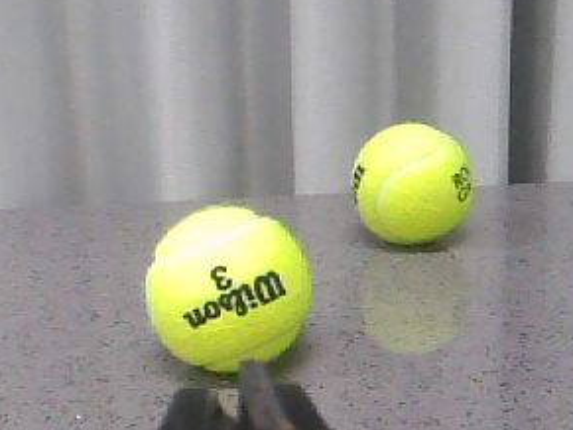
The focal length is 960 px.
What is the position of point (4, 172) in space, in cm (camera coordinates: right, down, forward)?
(-19.9, -3.0, 67.2)

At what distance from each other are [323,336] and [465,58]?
0.30 m

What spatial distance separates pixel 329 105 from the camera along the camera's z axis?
2.176 feet

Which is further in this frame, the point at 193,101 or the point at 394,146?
the point at 193,101

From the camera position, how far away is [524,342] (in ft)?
1.39

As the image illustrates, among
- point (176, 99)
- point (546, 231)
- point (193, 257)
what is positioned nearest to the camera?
point (193, 257)

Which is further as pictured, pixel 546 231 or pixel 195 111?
pixel 195 111

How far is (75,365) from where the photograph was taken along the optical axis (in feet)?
1.36

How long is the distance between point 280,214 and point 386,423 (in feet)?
0.97

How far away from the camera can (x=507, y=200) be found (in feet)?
2.11

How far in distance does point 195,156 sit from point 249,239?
298 mm

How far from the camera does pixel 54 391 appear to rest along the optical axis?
39.3cm

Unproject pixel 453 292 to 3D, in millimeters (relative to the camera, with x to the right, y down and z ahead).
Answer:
(83, 39, 483)

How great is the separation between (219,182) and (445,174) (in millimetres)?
209

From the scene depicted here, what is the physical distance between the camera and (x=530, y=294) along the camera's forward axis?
1.561 feet

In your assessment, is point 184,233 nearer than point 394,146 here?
Yes

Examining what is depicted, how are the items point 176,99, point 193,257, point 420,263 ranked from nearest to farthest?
point 193,257 → point 420,263 → point 176,99

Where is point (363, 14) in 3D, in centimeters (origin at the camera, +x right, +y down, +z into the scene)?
(5.2, -13.5, 66.0)

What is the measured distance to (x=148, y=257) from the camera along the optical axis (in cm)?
56.2

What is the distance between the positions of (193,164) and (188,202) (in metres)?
0.03

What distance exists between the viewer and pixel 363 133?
683 millimetres

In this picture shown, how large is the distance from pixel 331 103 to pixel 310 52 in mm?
38

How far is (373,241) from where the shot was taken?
22.47 inches
